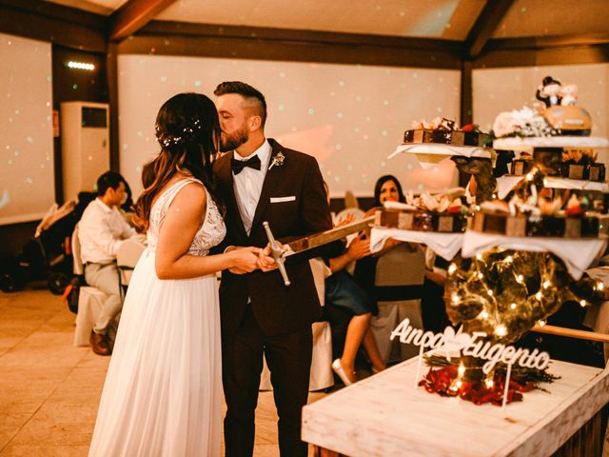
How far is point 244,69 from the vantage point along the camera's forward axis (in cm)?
958

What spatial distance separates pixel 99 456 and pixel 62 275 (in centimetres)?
542

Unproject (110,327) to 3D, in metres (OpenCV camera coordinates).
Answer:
(-1.51, 0.77, 5.42)

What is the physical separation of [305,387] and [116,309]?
10.1 ft

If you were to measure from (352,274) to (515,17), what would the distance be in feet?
22.5

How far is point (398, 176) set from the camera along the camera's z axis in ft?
34.3

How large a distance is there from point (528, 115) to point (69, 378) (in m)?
3.76

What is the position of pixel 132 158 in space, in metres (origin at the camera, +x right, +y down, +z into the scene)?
(-2.29, -0.93, 9.28)

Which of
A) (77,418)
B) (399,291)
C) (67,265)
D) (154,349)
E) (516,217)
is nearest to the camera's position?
(516,217)

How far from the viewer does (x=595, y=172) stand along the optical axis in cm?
288

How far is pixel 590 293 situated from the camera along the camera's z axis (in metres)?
2.41

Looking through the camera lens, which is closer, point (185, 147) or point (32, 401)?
point (185, 147)

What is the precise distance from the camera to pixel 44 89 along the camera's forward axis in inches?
324

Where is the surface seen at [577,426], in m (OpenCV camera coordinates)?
(0.85, 0.61, 2.16)

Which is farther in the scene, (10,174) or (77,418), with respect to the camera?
(10,174)

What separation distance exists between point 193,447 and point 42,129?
669cm

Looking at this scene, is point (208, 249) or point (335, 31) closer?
point (208, 249)

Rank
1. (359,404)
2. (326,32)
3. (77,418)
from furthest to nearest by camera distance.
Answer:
(326,32) → (77,418) → (359,404)

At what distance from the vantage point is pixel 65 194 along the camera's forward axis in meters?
8.93

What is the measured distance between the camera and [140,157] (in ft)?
30.5

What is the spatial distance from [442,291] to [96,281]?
2687 millimetres

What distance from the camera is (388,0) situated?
9.34m

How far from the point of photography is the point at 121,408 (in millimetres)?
2418
